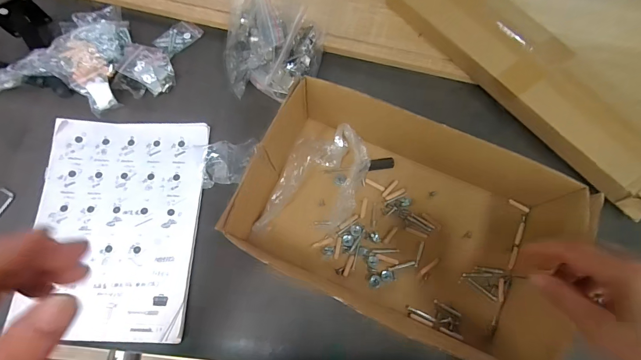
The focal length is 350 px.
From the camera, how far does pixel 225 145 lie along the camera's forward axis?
1.532ft

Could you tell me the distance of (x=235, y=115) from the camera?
52.3 cm

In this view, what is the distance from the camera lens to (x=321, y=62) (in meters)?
0.527

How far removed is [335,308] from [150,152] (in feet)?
1.091

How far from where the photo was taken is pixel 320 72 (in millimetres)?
525

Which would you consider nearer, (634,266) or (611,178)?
(634,266)

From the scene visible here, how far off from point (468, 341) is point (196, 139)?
1.443 feet

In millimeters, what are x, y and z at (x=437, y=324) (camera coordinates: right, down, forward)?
(142, 175, 421)

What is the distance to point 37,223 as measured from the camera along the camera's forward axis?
0.457 metres

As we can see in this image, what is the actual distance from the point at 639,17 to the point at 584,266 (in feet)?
1.813

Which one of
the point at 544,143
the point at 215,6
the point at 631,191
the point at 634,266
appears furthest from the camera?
the point at 215,6

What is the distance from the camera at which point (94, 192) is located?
1.551ft

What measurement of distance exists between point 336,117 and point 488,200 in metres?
0.234

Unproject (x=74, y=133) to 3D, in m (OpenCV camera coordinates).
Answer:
(-0.350, -0.066, 0.493)

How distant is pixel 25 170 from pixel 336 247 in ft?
1.457

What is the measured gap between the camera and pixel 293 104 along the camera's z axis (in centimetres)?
40.9

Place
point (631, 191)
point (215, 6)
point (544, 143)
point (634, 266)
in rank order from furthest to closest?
point (215, 6) → point (544, 143) → point (631, 191) → point (634, 266)

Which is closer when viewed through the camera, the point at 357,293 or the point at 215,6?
the point at 357,293

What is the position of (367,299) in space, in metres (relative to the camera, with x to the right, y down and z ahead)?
(0.058, 0.147, 0.426)

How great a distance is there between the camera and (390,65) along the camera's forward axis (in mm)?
524

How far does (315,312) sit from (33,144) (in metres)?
0.456

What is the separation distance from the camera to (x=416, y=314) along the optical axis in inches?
16.61

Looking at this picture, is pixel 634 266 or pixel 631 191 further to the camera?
pixel 631 191
